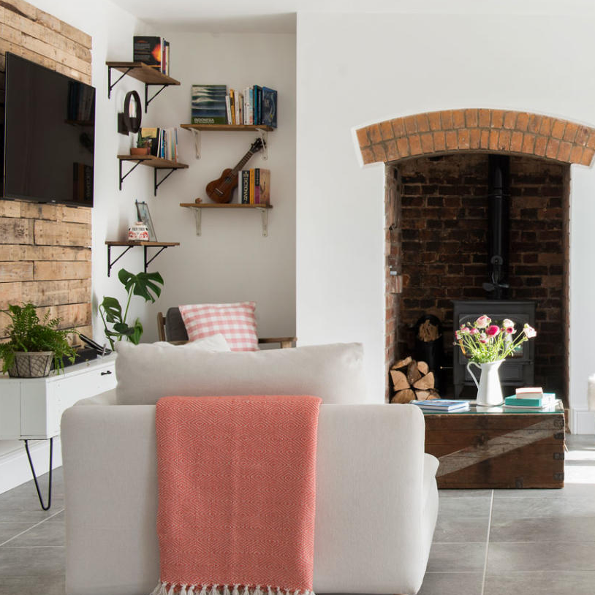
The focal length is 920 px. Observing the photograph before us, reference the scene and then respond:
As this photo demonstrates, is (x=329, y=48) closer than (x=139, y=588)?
No

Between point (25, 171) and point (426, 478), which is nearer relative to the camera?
point (426, 478)

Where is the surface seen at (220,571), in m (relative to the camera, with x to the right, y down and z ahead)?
(-0.21, 0.76, 2.54)

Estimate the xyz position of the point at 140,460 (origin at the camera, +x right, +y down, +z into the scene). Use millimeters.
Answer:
(-438, 454, 2564)

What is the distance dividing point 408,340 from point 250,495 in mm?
4438

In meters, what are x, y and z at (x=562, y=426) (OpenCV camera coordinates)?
(1.24, 0.60, 4.32)

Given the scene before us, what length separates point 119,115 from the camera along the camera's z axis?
19.5 feet

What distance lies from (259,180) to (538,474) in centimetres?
296

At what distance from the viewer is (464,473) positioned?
4413mm

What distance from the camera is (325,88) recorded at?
592cm

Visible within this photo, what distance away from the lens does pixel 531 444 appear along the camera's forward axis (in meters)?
4.38

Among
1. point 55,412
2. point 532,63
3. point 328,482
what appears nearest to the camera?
point 328,482

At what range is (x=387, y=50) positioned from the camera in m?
5.87

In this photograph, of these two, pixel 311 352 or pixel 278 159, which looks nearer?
pixel 311 352

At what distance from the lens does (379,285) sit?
5.93 meters

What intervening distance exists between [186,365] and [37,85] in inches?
100

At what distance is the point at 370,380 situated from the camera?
236 inches

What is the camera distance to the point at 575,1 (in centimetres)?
553

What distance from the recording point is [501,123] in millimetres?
5842

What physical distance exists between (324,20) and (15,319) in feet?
9.43

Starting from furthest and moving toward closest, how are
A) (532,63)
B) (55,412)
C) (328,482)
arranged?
(532,63), (55,412), (328,482)

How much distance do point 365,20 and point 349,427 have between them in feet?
12.9

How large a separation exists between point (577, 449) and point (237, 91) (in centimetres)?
330
